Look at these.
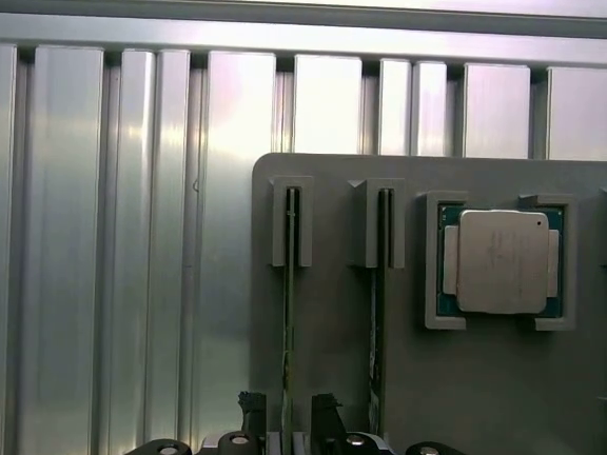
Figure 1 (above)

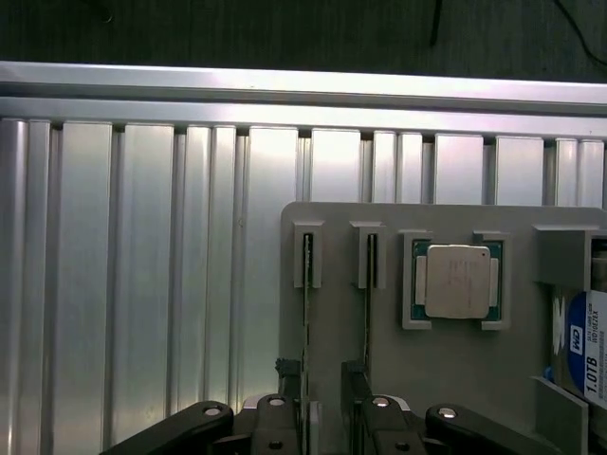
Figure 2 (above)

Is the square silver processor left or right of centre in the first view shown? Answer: Right.
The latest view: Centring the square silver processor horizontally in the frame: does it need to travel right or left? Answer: Left.
